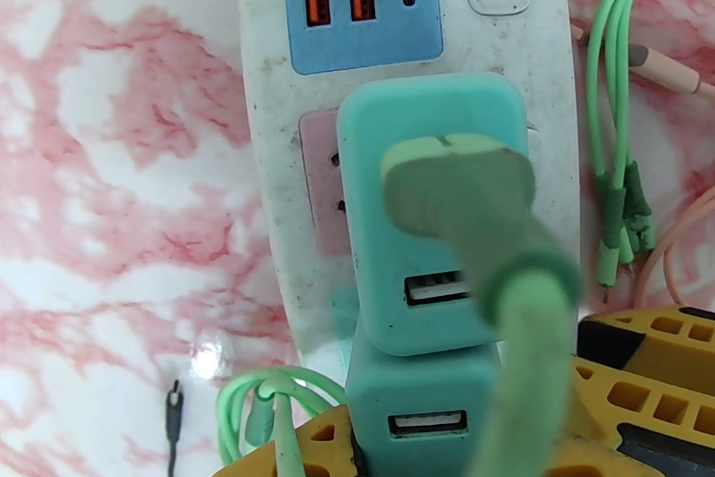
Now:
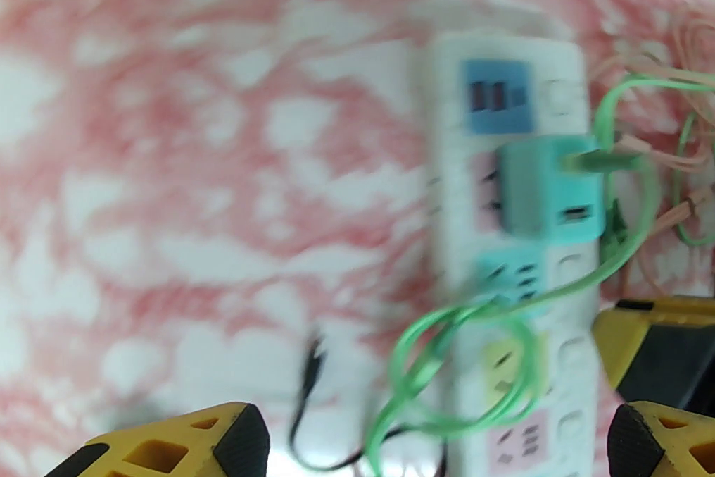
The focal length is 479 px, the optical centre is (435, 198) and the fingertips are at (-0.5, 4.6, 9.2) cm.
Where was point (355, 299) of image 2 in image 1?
[198, 334]
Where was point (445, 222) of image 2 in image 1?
[272, 237]
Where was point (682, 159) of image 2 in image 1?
out of view
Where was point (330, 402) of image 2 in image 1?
[202, 445]
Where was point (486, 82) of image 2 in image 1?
out of view
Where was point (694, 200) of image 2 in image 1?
out of view
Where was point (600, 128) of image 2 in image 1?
[603, 40]
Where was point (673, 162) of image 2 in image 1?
out of view
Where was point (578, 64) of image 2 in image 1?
out of view
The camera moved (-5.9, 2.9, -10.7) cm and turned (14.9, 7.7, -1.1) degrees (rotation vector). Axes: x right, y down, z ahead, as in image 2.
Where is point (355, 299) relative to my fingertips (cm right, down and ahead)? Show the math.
Match in image 1: (198, 334)
Lens distortion: too large to triangulate
Depth ≈ 21.8 cm
Right of the camera ≈ -3.8 cm
Down from the camera ≈ 4.7 cm
Offset = (right, down, depth) - fingertips = (-3.8, 4.7, 21.8) - (-0.5, 4.6, 9.2) = (-3.3, 0.1, 12.6) cm
Would the fingertips close on that exact spot? no
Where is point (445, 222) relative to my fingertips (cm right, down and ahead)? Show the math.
Match in image 1: (272, 237)
Lens distortion: small
With the camera's turn undone = (272, 237) rotated by (-14.9, -7.7, 1.1) degrees = (181, 371)
Parallax in x = 181 - 445 = -264 px
Pixels from centre = 181 - 435 = -254 px
Depth = (focal length · move right - pixels from centre · move ahead) / parallax = (479 · (-5.9) - (-254) · (-10.7)) / (-264) = (-2826.1 - 2717.8) / (-264) = -5543.9 / (-264) = 21.0 cm
Right of the camera = (x - centre x) · depth / focal length = (445 - 435) · 21.0 / 479 = 0.4 cm
Down from the camera = (y - centre y) · depth / focal length = (222 - 198) · 21.0 / 479 = 1.1 cm
Offset = (right, down, depth) - fingertips = (0.4, 1.1, 21.0) - (-0.5, 4.6, 9.2) = (0.9, -3.5, 11.8) cm
Would the fingertips close on that exact spot? no
